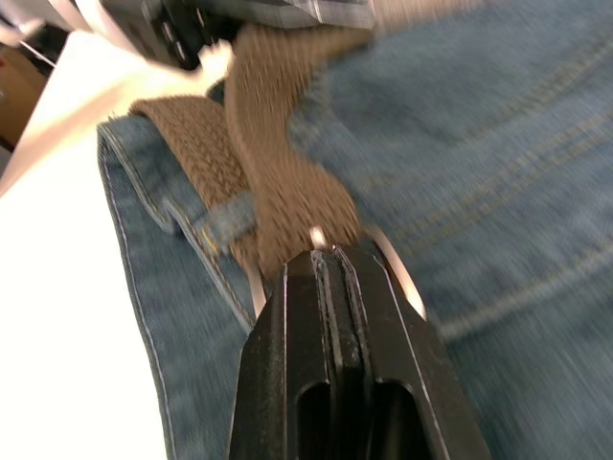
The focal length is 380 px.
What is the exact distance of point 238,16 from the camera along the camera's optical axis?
138 millimetres

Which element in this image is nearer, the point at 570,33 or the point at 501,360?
the point at 501,360

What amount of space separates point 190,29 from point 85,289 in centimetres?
13.4

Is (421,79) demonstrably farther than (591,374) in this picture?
Yes

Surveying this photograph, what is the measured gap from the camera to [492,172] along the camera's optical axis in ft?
0.43

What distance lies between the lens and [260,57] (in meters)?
0.13

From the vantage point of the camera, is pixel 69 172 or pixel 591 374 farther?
pixel 69 172

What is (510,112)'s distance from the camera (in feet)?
0.50

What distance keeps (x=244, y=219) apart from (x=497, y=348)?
7.8cm

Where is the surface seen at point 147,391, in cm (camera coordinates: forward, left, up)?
(13.6, 5.8, -6.0)

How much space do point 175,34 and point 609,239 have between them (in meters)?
0.18

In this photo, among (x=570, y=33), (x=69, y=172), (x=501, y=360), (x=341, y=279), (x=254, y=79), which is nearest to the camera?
(x=341, y=279)

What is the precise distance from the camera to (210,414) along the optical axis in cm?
12.1

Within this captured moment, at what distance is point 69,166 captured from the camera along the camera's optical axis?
28.5cm

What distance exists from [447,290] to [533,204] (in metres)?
0.04

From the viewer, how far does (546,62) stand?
162 mm

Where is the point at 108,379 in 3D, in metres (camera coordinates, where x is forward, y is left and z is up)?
(0.146, 0.078, -0.060)

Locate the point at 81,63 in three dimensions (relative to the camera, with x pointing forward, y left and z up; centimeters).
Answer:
(43.5, 26.3, 19.1)

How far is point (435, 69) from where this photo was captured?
18.3cm

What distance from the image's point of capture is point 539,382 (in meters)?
0.09

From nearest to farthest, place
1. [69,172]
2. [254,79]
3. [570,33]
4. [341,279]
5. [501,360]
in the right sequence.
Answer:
[341,279], [501,360], [254,79], [570,33], [69,172]

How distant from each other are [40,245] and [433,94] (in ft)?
0.79

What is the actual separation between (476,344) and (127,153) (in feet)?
0.54
